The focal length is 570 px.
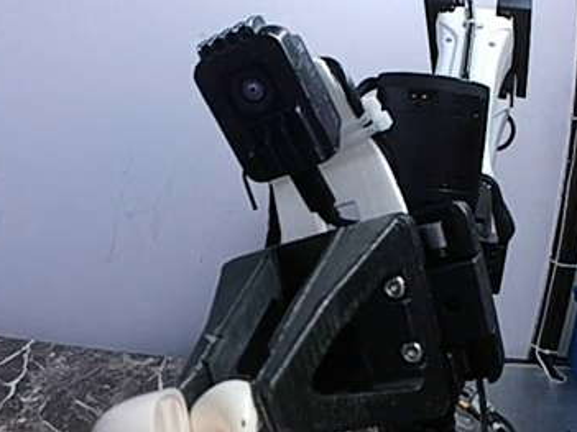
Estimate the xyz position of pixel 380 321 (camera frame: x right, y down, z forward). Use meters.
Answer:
(0.028, 0.031, 0.167)

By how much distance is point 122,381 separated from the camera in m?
0.573

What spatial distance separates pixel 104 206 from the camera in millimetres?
710

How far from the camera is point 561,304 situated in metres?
0.746

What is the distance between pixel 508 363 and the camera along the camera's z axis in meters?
0.745

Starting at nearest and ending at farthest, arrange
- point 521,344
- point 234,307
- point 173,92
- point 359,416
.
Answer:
point 359,416 < point 234,307 < point 173,92 < point 521,344

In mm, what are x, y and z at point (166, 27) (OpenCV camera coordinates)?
(-150, -242, 680)

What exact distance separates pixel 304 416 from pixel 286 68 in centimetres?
11.0

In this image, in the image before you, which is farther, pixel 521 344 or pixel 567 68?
pixel 521 344

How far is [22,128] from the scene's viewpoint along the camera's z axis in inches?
27.21

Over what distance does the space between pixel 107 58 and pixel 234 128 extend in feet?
1.837

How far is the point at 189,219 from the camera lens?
71.6 centimetres

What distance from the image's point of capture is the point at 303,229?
0.209m

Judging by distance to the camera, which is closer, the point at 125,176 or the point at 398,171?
the point at 398,171

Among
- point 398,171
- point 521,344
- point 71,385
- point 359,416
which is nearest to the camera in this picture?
point 359,416

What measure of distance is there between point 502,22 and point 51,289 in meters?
0.636

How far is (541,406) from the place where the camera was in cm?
61.0

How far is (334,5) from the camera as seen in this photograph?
683mm

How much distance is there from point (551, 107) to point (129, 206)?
582mm

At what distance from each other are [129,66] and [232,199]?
218mm

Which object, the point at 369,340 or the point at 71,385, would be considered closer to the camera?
the point at 369,340

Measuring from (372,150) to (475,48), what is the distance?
0.261 m

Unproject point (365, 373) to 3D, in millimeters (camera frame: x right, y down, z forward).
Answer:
(24, 48, 167)
